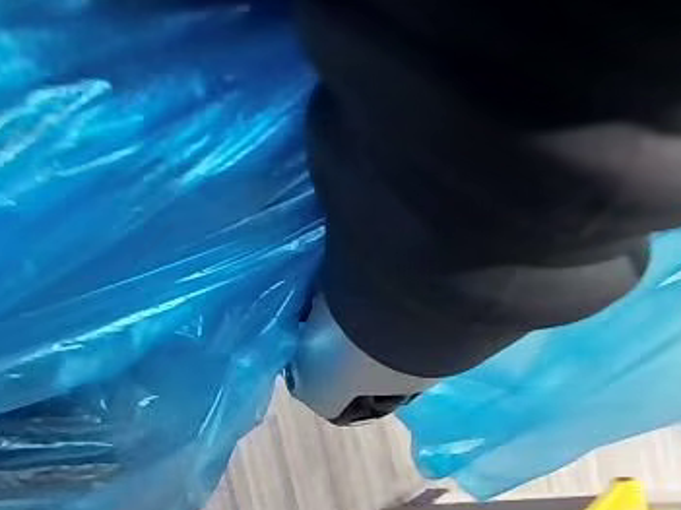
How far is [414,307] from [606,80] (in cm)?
4.3

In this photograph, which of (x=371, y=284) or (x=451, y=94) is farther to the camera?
(x=371, y=284)

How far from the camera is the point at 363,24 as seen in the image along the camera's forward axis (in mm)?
61

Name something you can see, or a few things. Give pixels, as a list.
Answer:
- bag [486, 417]
- blue film [2, 255]

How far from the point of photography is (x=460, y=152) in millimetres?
62

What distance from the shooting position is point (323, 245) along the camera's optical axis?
4.07 inches

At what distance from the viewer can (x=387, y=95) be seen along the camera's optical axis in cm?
6.4

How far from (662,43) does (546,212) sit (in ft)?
0.064

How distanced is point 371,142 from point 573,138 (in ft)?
0.075

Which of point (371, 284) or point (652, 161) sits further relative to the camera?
point (371, 284)

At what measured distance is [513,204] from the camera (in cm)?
6.3

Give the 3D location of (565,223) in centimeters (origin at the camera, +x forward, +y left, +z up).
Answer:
(6.3, -2.4, 0.3)

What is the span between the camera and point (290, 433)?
898 mm

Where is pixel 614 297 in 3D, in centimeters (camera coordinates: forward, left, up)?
(7.7, -3.6, -0.6)

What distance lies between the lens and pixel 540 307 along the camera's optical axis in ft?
0.259

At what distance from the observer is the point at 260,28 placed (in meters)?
0.093

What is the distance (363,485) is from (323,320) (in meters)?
0.975
